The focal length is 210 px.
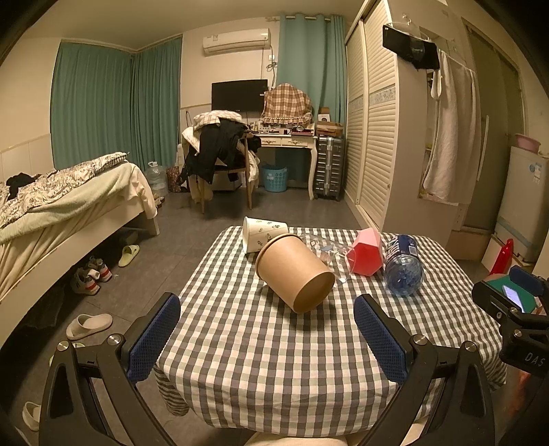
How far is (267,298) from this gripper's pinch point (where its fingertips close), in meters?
0.191

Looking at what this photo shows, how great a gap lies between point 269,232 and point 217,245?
0.125m

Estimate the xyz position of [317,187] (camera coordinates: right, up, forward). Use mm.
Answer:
(568, 539, 2288)

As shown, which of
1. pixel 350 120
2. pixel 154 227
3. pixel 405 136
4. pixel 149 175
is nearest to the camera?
pixel 405 136

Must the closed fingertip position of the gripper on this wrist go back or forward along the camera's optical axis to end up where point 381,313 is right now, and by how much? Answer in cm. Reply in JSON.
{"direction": "back", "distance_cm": 4.5}

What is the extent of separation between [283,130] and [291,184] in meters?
0.746

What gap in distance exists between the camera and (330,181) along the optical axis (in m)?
2.222

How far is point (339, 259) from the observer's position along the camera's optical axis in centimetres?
39.9

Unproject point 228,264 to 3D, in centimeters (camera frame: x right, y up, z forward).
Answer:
(-7.1, -5.5, 38.7)

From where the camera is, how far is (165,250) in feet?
4.493

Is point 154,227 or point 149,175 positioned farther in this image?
point 149,175

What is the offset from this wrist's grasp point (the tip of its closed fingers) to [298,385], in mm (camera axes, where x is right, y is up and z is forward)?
(35, -128, 55)

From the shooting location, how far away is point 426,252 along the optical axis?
407 millimetres

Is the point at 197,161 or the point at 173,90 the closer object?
the point at 197,161

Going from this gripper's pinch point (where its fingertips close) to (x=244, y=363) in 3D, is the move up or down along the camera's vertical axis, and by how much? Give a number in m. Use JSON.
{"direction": "down", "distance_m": 0.115}

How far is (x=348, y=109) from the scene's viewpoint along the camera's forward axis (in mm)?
2084

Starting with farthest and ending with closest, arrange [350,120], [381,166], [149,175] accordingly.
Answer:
[149,175] → [350,120] → [381,166]

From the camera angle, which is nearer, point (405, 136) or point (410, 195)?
point (405, 136)

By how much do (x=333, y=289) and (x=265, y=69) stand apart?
111.21 inches

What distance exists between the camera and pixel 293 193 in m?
2.525

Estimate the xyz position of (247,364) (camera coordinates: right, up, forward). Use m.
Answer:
(-0.022, -0.150, 0.212)

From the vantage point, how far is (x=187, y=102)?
96.14 inches

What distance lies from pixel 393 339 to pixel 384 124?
1.613 metres

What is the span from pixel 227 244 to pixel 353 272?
26.7 cm

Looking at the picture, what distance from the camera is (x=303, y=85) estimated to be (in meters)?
2.116

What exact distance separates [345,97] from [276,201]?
62.78 inches

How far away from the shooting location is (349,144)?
2.166 metres
